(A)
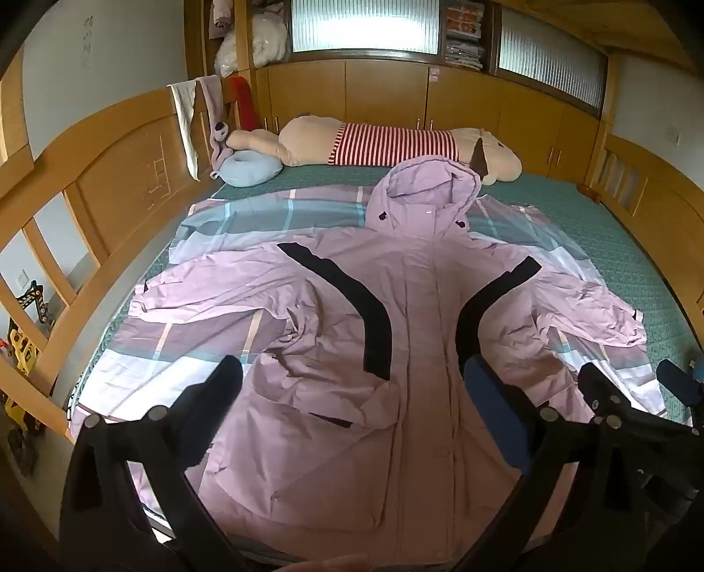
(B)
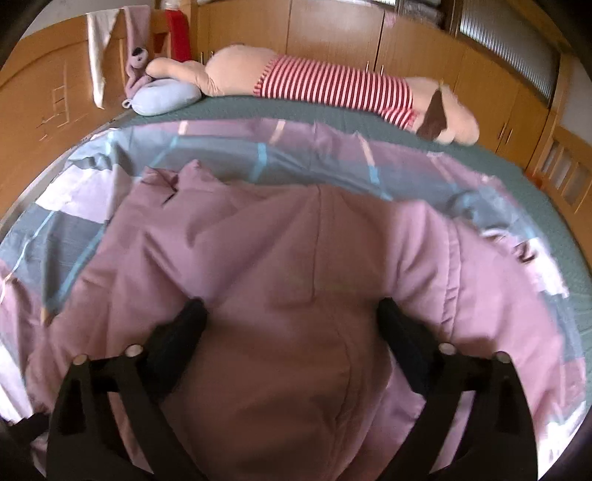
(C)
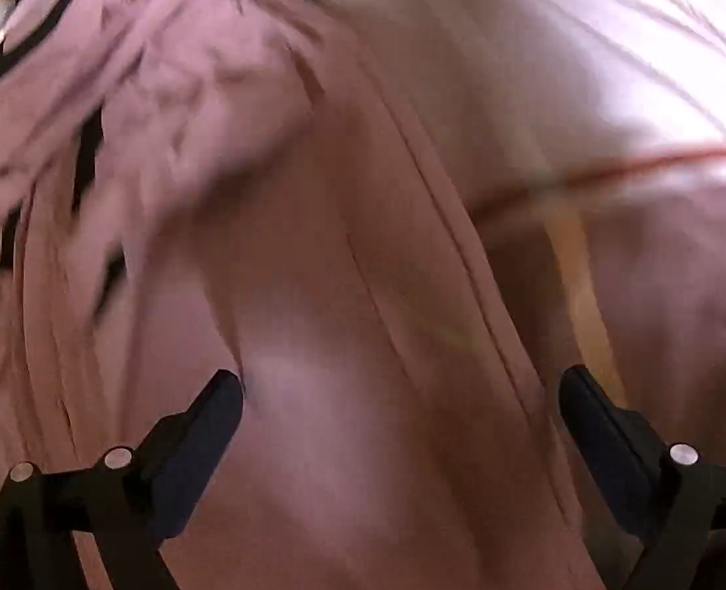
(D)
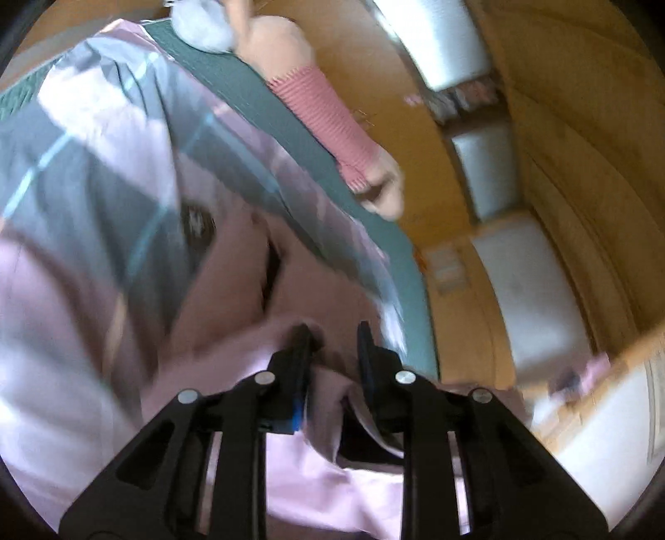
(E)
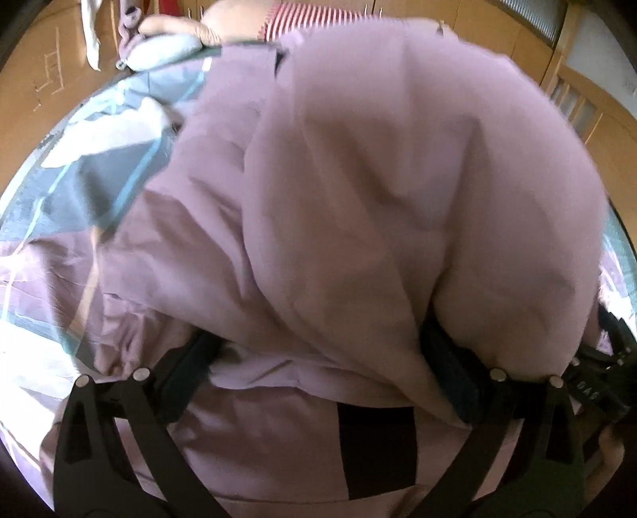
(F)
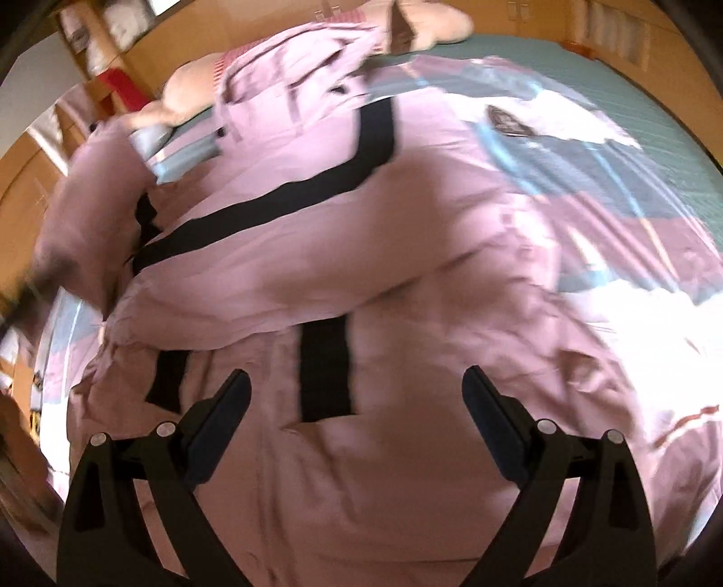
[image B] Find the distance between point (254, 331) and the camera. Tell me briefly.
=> The camera is 3.7 in from point (254, 331).
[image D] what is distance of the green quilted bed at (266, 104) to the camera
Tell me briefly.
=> Around 26.9 in.
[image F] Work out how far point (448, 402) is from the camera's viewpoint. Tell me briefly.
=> Roughly 5.8 in from the viewpoint.
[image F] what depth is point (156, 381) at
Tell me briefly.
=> I'd say 7.9 in.
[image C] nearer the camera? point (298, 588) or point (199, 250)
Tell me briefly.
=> Point (298, 588) is nearer the lens.
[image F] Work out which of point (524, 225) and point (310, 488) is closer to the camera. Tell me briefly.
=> Point (310, 488) is in front.
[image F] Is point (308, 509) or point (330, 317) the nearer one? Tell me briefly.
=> Closer: point (308, 509)
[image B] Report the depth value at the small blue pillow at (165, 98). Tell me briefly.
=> It's 19.9 in away.
